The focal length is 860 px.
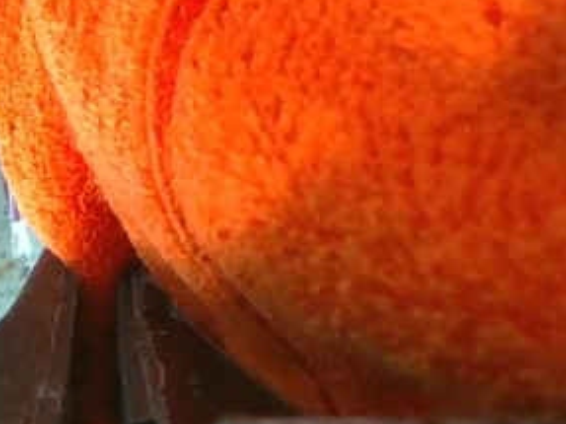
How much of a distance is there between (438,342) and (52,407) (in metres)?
0.034

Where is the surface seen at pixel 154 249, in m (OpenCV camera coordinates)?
(-0.016, 0.005, 0.104)

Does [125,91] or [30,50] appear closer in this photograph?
[125,91]

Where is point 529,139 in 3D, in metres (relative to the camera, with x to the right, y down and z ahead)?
(0.017, -0.005, 0.067)

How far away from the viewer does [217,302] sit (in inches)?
3.83

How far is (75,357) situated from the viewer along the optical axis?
0.103 metres

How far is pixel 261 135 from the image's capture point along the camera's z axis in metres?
0.084

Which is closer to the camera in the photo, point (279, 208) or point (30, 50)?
point (279, 208)

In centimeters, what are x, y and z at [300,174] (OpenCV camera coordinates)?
(0.1, -0.4, 8.1)

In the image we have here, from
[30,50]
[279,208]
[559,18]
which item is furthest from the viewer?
[30,50]

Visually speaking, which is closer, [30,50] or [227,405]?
[227,405]

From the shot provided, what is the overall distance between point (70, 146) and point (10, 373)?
0.139ft

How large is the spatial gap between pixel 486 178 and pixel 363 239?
0.013m

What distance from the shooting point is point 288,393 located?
9.4 centimetres

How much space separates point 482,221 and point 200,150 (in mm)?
31

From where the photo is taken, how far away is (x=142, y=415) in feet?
0.260

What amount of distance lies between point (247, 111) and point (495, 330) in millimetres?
30

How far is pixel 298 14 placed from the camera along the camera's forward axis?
0.080m

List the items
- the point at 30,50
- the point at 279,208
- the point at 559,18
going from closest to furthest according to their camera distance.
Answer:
the point at 559,18
the point at 279,208
the point at 30,50

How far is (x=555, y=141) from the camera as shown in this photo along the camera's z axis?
0.216ft

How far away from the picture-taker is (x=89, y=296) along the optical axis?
0.122 metres

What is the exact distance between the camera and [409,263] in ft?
0.247
